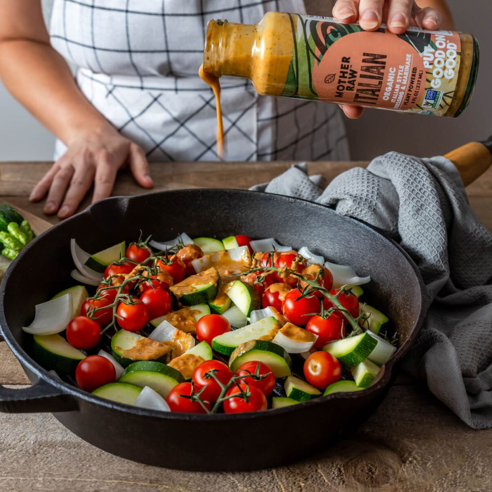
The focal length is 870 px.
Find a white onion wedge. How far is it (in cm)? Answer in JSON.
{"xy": [51, 316], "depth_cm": 64.1}
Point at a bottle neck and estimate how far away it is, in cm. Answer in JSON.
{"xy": [229, 48], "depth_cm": 61.3}
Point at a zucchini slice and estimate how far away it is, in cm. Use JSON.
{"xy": [245, 335], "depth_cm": 62.0}
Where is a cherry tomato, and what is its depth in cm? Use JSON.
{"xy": [183, 402], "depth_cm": 55.2}
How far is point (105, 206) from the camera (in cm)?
73.0
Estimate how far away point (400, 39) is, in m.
0.608
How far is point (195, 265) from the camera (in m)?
0.707
